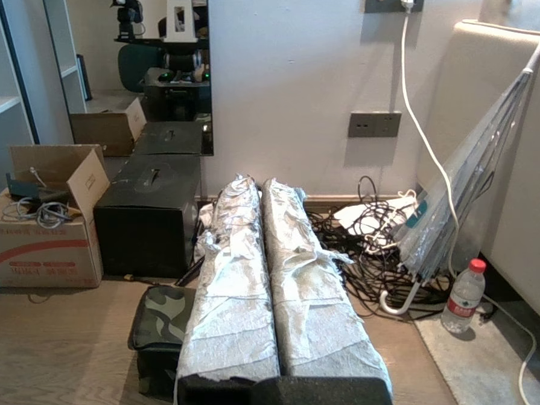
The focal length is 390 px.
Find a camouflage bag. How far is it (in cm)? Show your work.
Pixel: (166, 303)
Edge pixels: (144, 394), (168, 286)
Size in the image = √((168 - 144)² + (394 - 286)²) = 111 px
Actual size ≈ 23.7 cm
Depth = focal length · actual size / size in the image = 390 · 23.7 / 111 = 83.3 cm
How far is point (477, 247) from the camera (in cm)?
99.1
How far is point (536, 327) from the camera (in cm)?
100.9
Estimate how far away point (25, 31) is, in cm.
120.1
